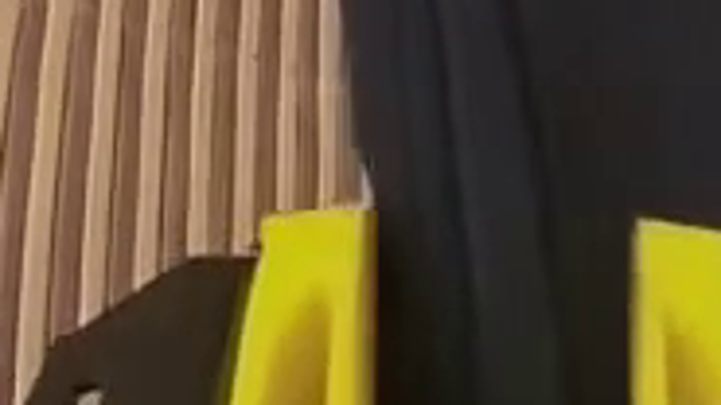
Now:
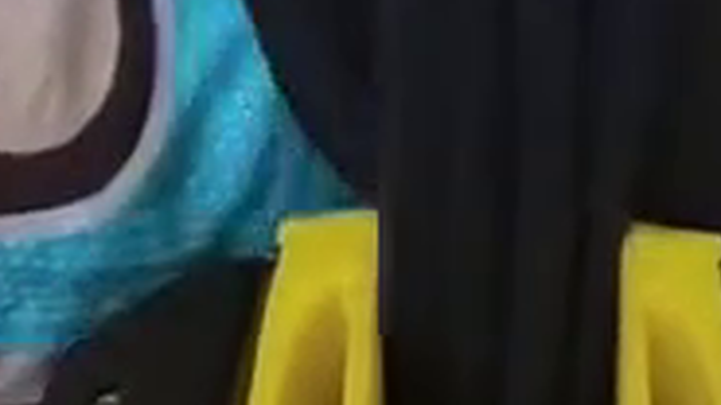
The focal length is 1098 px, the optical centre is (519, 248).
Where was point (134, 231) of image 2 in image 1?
out of view
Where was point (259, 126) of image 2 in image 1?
out of view
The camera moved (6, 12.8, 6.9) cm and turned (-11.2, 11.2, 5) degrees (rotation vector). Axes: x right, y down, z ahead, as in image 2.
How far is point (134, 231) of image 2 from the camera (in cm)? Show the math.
Match in image 1: out of view, so can't triangulate
Estimated depth ≈ 19.5 cm
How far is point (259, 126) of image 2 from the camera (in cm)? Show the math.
Match in image 1: out of view, so can't triangulate
Estimated depth ≈ 20.7 cm
